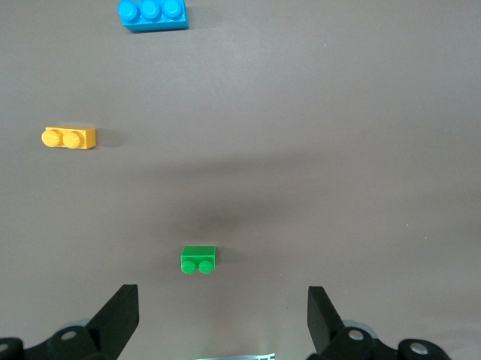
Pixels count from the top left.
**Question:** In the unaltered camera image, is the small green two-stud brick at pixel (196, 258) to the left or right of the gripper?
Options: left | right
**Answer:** left

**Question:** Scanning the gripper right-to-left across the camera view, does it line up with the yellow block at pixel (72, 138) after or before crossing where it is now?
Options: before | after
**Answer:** after

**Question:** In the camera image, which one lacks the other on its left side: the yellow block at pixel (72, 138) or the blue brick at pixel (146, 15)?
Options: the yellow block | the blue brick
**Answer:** the yellow block

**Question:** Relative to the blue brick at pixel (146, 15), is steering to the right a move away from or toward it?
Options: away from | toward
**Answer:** away from

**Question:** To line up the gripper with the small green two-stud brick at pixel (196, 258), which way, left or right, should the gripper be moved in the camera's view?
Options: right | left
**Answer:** left

